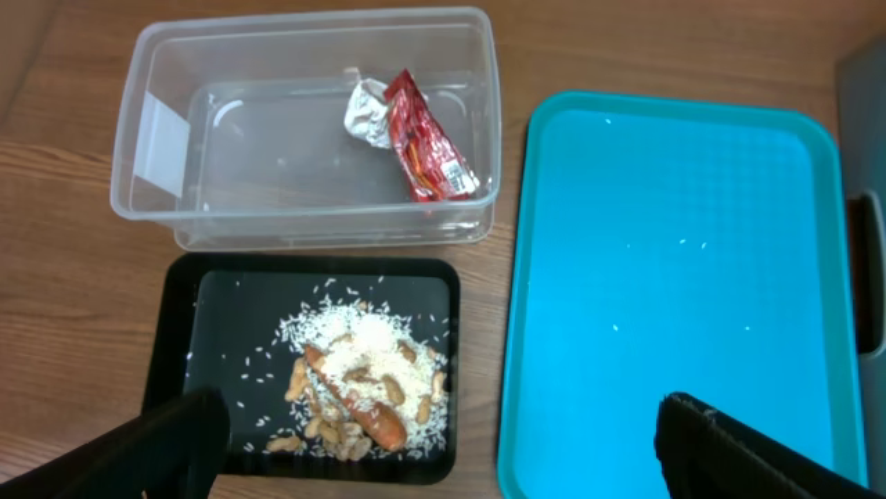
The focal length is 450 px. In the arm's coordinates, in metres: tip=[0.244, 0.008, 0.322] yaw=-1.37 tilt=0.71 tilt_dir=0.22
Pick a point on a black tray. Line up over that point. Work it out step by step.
Black tray: pixel (231, 293)
Going straight down, the gripper lands at: (449, 380)
Gap right in the image ≈ -0.214 m
Gap up in the image ≈ 0.078 m
Image right, in the arm's axes = (cos(yaw), sin(yaw)) = (cos(-1.37), sin(-1.37)) = (0.199, -0.980)
Image up, in the arm's axes = (-sin(yaw), cos(yaw)) = (0.980, 0.199)
Move = gap right × image right + gap up × image up = -0.214 × (0.199, -0.980) + 0.078 × (0.980, 0.199) = (0.034, 0.225) m
Goal = tip + move = (0.244, 0.008) + (0.034, 0.225) = (0.278, 0.233) m
Length of the move = √(0.034² + 0.225²) = 0.228 m
Lined up before the move (within 0.02 m)? 0.228 ≥ 0.02, so no
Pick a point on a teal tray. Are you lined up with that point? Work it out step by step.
Teal tray: pixel (681, 293)
Going straight down, the gripper lands at: (449, 380)
Gap right in the image ≈ 0.222 m
Gap up in the image ≈ 0.081 m
Image right, in the arm's axes = (cos(yaw), sin(yaw)) = (cos(-1.37), sin(-1.37)) = (0.199, -0.980)
Image up, in the arm's axes = (-sin(yaw), cos(yaw)) = (0.980, 0.199)
Move = gap right × image right + gap up × image up = 0.222 × (0.199, -0.980) + 0.081 × (0.980, 0.199) = (0.124, -0.201) m
Goal = tip + move = (0.244, 0.008) + (0.124, -0.201) = (0.368, -0.193) m
Length of the move = √(0.124² + (-0.201)²) = 0.236 m
Lined up (within 0.02 m)? 0.236 ≥ 0.02, so no
